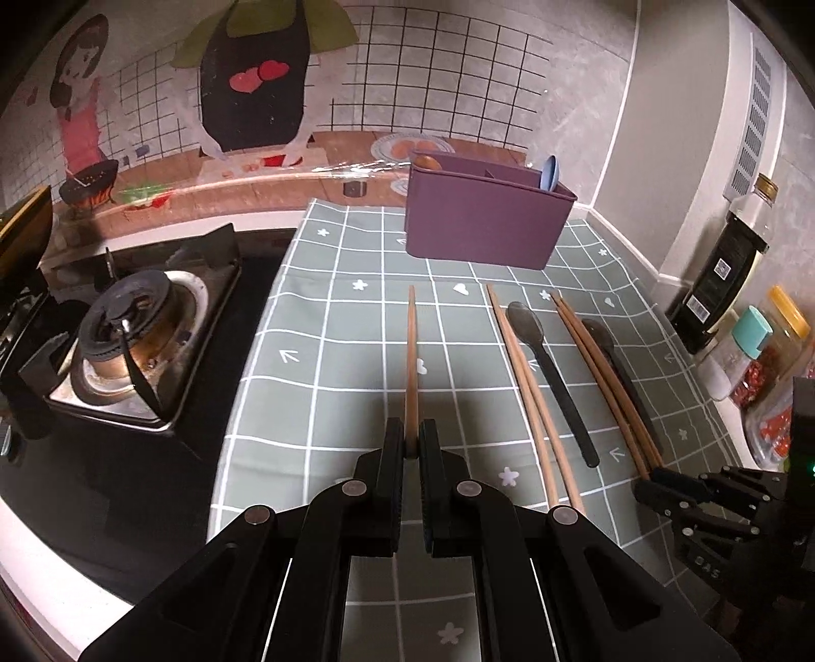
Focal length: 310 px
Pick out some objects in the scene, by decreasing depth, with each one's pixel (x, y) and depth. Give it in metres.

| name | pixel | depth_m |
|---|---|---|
| blue spoon | [549, 180] | 0.318 |
| purple utensil holder | [468, 210] | 0.301 |
| black spoon | [600, 333] | 0.289 |
| black spoon | [526, 326] | 0.280 |

